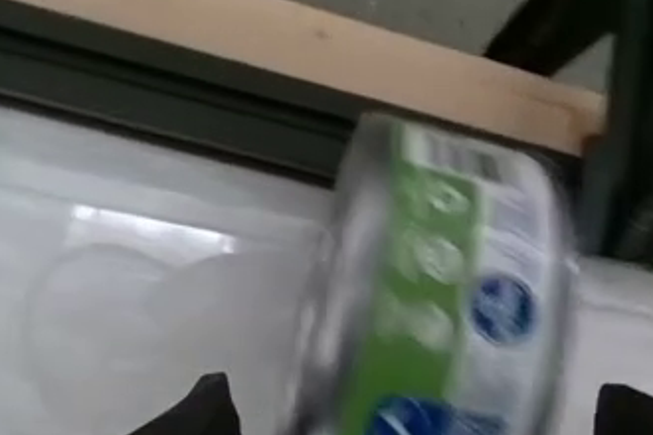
The along-axis distance from the fingertips to the wooden strip at [317, 38] works out to 2.9 in.
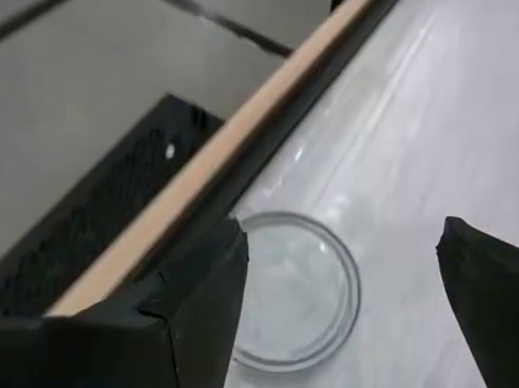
The along-axis distance from the fingertips to the wooden rail at [265, 106] works out to 8.0 in.
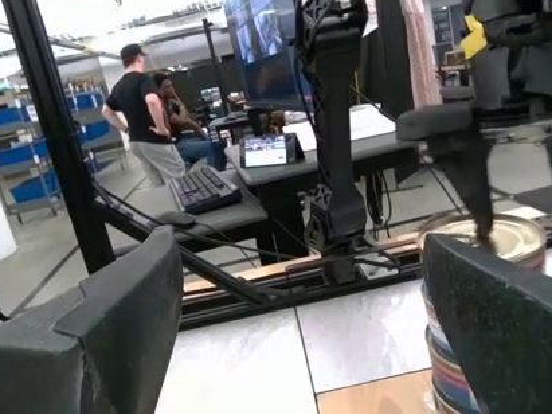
The along-axis distance from the fingertips to the top tin at [497, 242] works out to 6.8 in.
